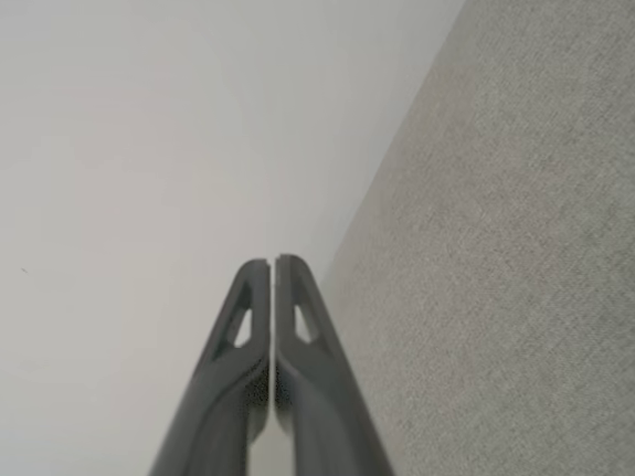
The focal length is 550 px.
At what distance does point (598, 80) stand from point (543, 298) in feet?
0.298

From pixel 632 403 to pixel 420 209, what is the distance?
18.8 cm

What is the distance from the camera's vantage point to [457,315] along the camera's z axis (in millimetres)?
287

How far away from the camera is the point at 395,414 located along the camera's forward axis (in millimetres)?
327

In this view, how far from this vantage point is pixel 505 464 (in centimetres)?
23.4

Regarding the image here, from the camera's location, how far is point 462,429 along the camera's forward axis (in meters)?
0.266

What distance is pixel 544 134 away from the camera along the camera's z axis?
0.823 ft

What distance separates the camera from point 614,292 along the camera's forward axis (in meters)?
0.199

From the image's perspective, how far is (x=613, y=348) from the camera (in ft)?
0.643

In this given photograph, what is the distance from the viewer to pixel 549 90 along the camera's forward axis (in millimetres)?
255

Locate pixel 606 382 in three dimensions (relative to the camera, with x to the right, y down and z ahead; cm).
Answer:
(9.6, 4.8, 19.7)

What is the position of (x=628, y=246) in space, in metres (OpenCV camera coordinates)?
(0.106, 0.002, 0.197)

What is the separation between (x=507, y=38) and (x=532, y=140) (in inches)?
3.21

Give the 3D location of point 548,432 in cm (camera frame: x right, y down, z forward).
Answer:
(8.4, 7.1, 21.7)

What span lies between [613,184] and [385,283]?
19.2cm

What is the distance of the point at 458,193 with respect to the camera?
0.315m

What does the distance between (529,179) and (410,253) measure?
0.382 feet
